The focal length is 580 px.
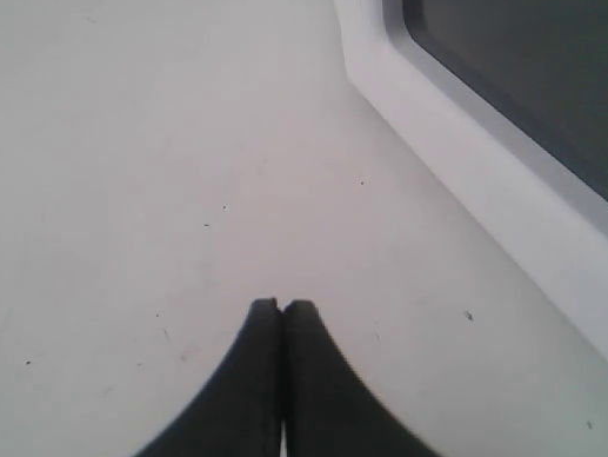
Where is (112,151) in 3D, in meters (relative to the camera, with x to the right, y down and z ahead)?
(-0.131, -0.053, 0.388)

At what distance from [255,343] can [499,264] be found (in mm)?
206

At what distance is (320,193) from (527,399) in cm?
14.8

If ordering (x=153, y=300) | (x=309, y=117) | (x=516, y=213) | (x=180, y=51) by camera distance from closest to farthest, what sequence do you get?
(x=516, y=213), (x=153, y=300), (x=309, y=117), (x=180, y=51)

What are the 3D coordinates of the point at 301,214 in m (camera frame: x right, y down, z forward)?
(-0.001, -0.007, 0.319)

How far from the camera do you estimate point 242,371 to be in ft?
0.290

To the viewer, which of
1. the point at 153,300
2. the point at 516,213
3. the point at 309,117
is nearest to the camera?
the point at 516,213

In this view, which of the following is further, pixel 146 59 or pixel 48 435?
pixel 146 59

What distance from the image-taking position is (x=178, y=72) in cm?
44.6

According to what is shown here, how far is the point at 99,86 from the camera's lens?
450 mm

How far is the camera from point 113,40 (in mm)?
503

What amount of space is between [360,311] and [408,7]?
160 mm

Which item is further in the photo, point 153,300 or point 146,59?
point 146,59

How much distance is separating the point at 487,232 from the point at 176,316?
0.514 ft

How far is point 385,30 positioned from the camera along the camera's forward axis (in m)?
0.322

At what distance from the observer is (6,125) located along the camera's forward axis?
0.433 meters

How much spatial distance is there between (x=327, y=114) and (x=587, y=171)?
19.5cm

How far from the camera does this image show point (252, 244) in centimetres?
31.0

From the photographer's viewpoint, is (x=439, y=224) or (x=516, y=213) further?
(x=439, y=224)

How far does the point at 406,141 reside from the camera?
1.099ft

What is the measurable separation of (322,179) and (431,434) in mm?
154

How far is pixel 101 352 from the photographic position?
10.93 inches

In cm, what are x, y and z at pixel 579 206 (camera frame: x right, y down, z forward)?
(9.7, -0.8, 21.1)
